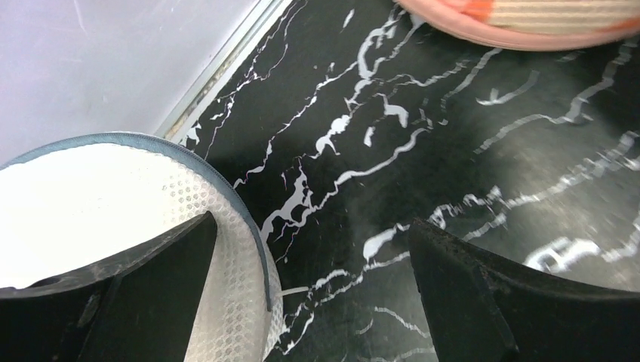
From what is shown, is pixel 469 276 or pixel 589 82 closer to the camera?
pixel 469 276

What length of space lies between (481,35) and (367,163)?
0.087m

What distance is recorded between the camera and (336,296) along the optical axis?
0.692 feet

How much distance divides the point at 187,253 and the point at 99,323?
4.9 centimetres

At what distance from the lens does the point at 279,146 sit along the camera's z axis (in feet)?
0.709

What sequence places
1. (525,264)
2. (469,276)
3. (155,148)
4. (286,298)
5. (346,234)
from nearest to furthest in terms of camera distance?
(469,276), (155,148), (525,264), (346,234), (286,298)

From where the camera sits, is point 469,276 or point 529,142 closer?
point 469,276

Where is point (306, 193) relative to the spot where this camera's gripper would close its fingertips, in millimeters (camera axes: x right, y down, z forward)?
(-3, -13, 62)

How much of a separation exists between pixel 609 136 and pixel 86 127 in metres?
0.324

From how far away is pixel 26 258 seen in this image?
0.142 m

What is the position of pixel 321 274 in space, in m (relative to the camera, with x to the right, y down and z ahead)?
(0.005, 0.059, 0.214)

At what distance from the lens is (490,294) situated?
0.079 m

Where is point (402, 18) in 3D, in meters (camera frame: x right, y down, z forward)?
(0.048, -0.090, 0.176)

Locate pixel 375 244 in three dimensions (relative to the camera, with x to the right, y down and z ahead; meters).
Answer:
(0.037, 0.036, 0.197)

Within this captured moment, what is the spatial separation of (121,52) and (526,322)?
9.85 inches

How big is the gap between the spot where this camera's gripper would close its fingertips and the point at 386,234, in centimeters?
6.3

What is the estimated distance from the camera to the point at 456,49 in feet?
0.548

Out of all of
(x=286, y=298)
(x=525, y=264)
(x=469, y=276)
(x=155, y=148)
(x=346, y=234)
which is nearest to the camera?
(x=469, y=276)

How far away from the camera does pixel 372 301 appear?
0.201 meters

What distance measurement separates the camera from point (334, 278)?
210mm

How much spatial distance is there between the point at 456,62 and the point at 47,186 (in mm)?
201

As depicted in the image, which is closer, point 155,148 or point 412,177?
point 155,148

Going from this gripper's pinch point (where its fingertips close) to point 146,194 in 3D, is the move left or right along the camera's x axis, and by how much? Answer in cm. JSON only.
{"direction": "left", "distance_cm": 7.3}

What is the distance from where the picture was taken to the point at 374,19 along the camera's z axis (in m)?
0.182

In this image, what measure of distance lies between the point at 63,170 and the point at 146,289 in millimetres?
84

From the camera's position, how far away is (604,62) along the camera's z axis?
144 millimetres

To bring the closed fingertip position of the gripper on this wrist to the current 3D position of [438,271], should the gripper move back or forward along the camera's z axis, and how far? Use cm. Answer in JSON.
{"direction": "back", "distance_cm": 3.7}
